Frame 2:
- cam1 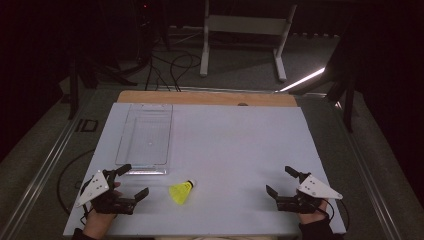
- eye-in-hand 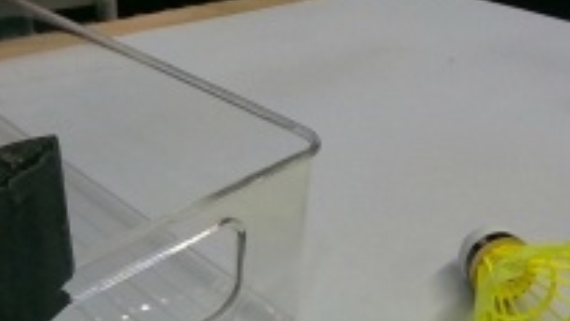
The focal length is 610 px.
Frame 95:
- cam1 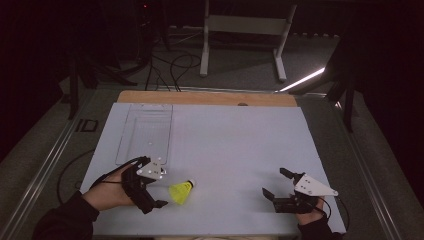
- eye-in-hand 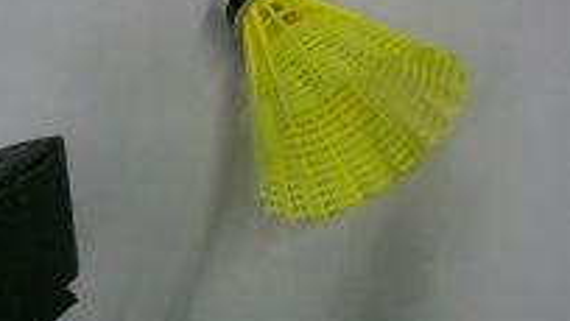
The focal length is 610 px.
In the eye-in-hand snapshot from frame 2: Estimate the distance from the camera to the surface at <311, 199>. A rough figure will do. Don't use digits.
two hundred ninety-nine millimetres

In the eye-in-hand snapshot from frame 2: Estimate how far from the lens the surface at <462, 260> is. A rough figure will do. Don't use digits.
two hundred forty-eight millimetres

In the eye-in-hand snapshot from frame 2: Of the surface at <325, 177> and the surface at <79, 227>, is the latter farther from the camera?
no

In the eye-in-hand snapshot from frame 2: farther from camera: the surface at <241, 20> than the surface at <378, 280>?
yes

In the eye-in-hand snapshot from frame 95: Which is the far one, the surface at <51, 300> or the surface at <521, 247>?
the surface at <521, 247>

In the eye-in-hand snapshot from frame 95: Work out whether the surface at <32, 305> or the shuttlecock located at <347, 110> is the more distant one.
the shuttlecock located at <347, 110>

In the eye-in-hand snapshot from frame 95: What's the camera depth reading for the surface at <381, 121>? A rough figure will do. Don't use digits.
one hundred ninety-five millimetres

